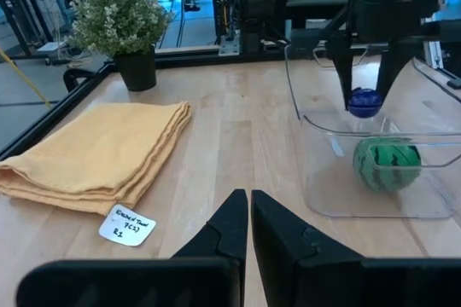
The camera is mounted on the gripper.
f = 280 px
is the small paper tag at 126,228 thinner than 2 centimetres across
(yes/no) no
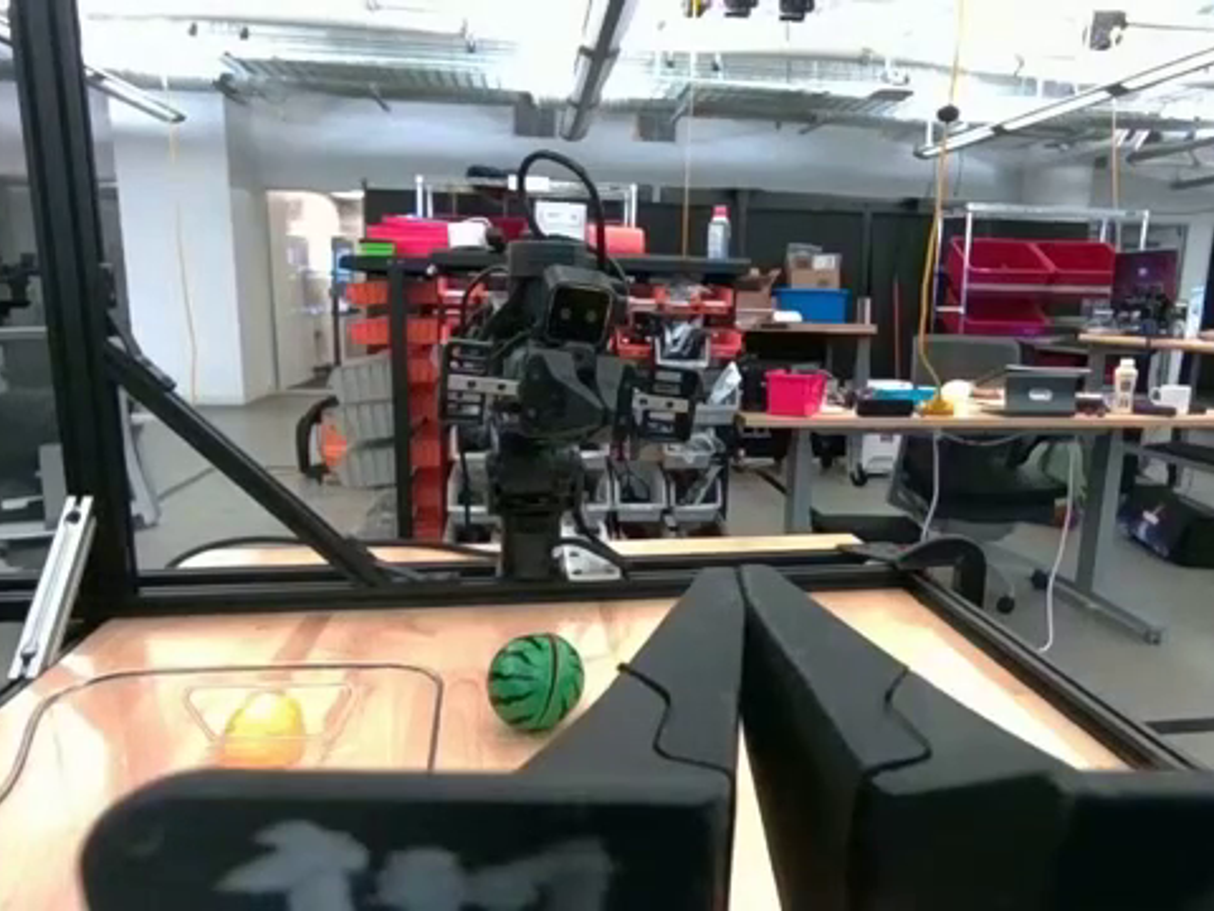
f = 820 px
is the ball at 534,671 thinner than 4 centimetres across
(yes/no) no
